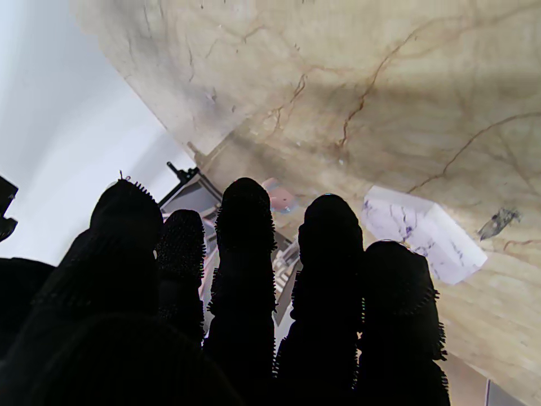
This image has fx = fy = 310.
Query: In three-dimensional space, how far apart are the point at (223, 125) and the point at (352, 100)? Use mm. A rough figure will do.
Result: 252
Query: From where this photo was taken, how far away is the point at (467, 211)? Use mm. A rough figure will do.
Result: 199
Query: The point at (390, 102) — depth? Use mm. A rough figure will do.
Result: 177
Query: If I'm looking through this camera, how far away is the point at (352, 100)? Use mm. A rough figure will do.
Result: 198
